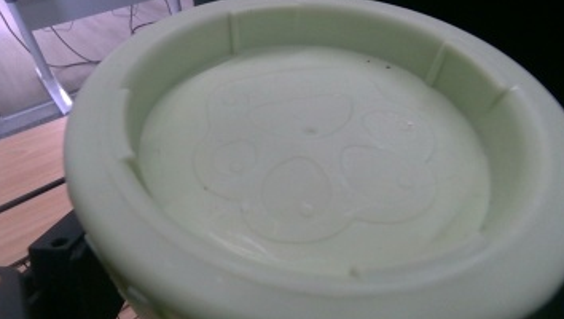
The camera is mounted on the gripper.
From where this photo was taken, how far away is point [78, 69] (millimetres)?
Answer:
Close to 1739 mm.
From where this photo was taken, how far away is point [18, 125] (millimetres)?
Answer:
Close to 1394 mm.
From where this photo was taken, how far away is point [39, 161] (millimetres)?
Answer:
Close to 369 mm.
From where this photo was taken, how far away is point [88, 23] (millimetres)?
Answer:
Close to 2046 mm.
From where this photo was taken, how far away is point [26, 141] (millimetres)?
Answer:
Close to 394 mm.
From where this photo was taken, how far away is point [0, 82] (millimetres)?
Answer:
Close to 1616 mm.
